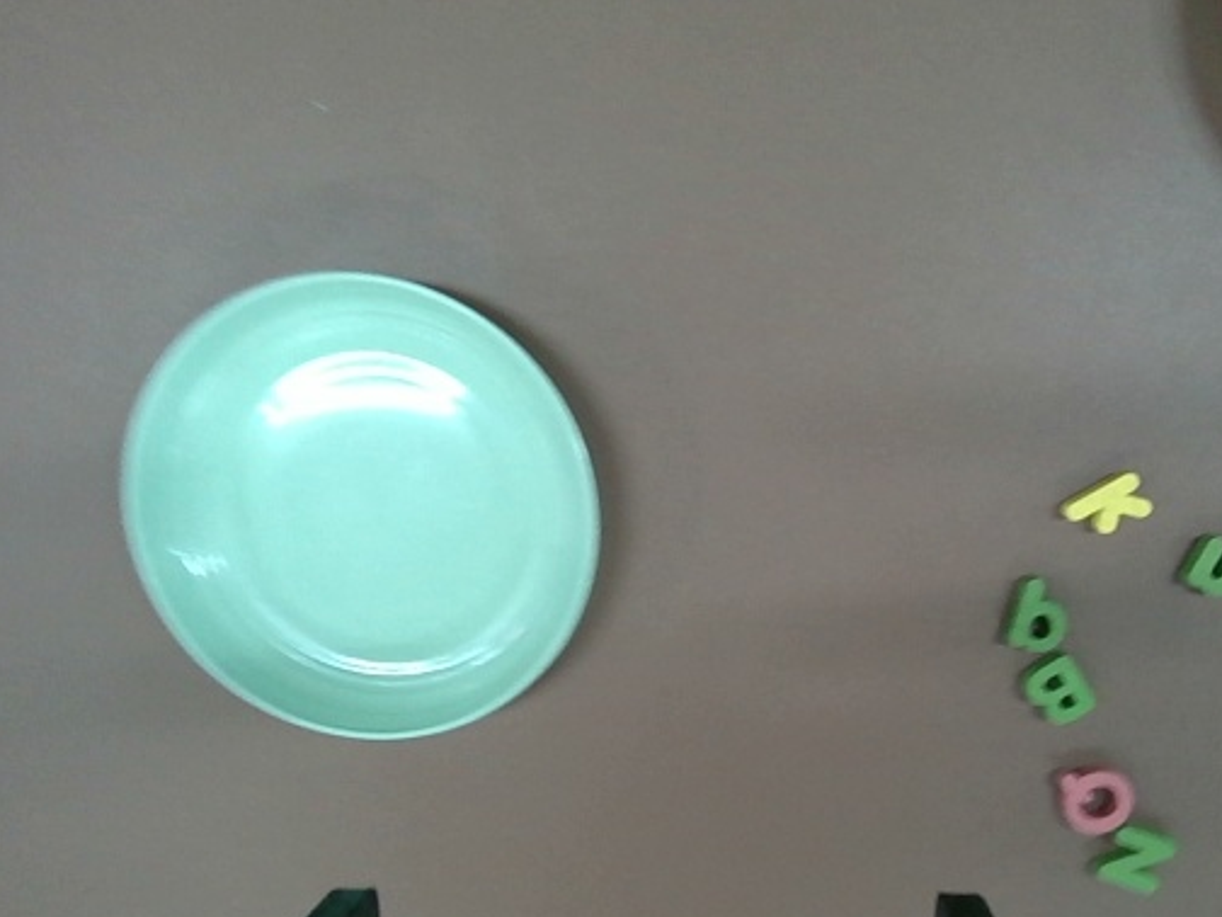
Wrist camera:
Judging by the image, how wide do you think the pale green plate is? 20.1 cm
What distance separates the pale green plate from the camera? 41.6 cm
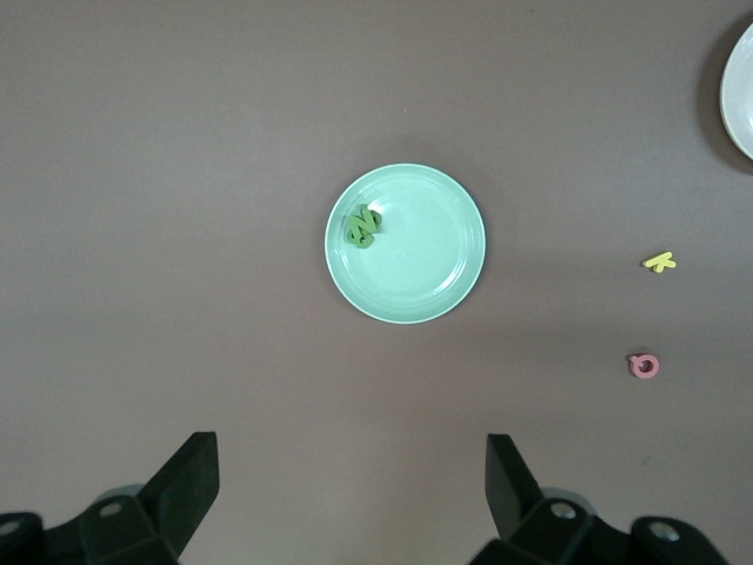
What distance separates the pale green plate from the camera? 59.3 cm
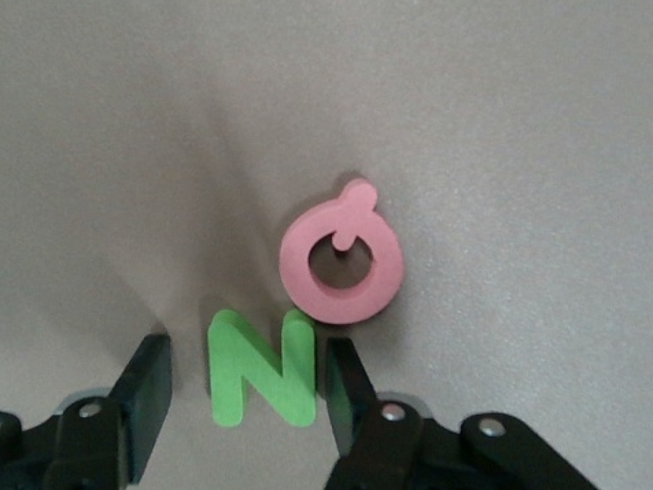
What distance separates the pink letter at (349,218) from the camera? 13.7 cm
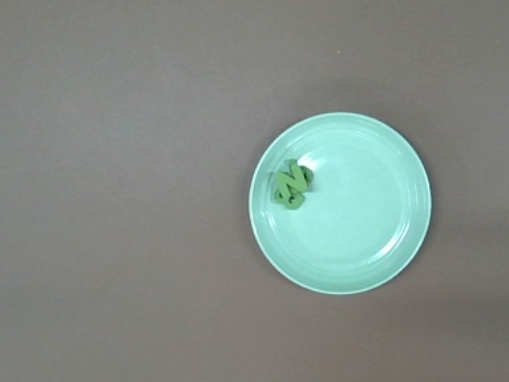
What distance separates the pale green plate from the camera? 59.1 cm
